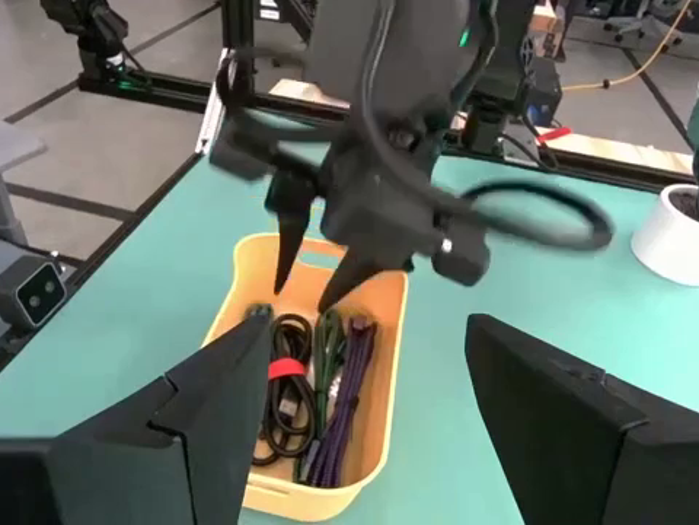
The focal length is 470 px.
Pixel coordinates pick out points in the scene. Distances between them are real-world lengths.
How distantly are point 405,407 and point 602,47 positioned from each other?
4.294m

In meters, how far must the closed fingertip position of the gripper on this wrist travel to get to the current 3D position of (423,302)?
0.366

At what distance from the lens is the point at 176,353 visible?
39.6 cm

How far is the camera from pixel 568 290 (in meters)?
0.502

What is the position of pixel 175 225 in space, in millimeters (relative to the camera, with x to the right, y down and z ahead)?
(-192, -41, 517)

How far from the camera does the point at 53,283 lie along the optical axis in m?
0.399

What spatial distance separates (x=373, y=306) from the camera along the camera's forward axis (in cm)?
41.2

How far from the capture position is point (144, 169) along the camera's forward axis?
2.103 meters

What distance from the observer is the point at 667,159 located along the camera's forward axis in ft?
2.370

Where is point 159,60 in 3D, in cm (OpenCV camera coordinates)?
(-118.0, -125.2, 288.3)

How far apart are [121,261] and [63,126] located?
234.3 centimetres

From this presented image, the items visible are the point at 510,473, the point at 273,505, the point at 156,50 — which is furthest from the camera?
the point at 156,50

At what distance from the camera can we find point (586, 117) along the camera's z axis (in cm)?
280.0

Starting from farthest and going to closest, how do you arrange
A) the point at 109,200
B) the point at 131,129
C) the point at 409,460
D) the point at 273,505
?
the point at 131,129 → the point at 109,200 → the point at 409,460 → the point at 273,505

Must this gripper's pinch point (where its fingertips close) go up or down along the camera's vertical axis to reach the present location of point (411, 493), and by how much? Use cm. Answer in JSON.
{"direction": "down", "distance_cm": 14.2}

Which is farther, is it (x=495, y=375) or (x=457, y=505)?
(x=457, y=505)

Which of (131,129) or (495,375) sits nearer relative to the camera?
(495,375)

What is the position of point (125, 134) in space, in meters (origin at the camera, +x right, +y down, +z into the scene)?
(-1.118, -0.637, 2.322)

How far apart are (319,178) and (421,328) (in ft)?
0.726

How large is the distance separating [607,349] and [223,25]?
2.011 feet

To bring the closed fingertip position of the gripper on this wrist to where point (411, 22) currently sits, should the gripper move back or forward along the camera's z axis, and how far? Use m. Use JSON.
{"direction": "forward", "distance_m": 0.075}

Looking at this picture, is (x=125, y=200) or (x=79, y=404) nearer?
(x=79, y=404)

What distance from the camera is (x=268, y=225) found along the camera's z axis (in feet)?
1.751

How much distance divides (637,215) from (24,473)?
704 mm

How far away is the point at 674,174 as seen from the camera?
0.670 m

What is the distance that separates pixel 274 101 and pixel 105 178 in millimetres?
1605

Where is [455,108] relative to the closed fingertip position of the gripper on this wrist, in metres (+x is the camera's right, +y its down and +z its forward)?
(0.049, -0.100, 0.145)
